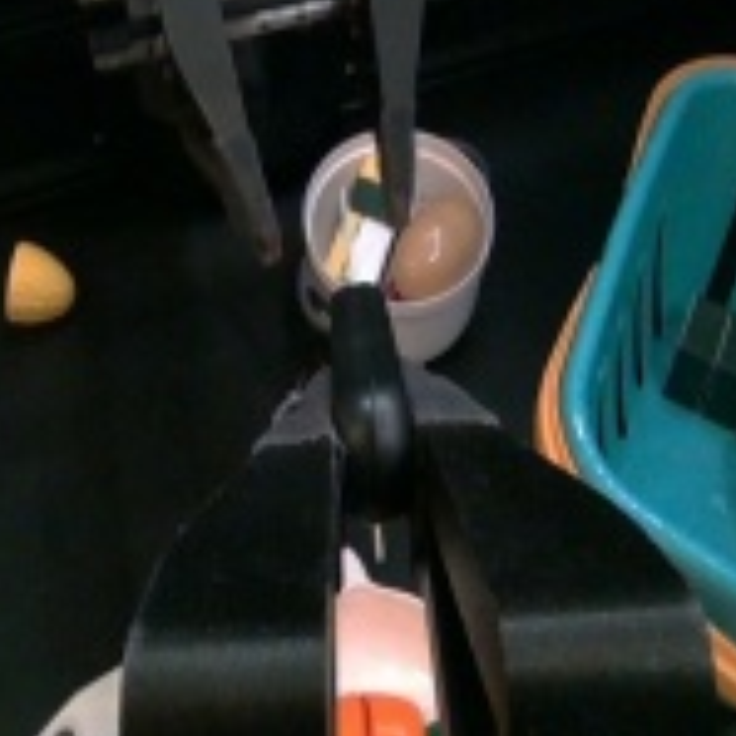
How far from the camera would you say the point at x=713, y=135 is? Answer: The point at x=713, y=135 sits about 0.434 meters away.
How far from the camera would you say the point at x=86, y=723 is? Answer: The point at x=86, y=723 sits about 0.353 meters away.
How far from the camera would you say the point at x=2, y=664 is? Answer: The point at x=2, y=664 sits about 0.392 meters away.
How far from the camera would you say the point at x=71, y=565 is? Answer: The point at x=71, y=565 sits about 0.419 meters away.
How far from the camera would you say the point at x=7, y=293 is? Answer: The point at x=7, y=293 sits about 0.482 meters away.
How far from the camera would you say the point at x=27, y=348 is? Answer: The point at x=27, y=348 sits about 0.492 meters away.
